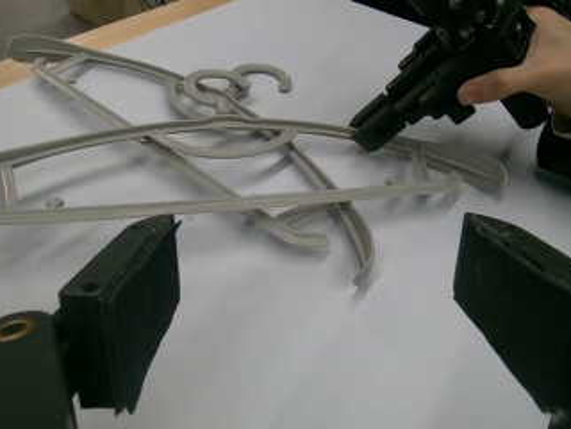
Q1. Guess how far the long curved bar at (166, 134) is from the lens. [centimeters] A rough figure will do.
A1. 30 cm.

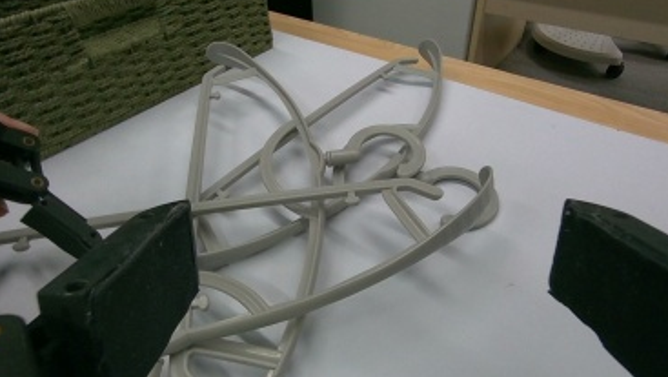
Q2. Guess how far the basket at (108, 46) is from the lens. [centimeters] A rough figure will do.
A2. 39 cm.

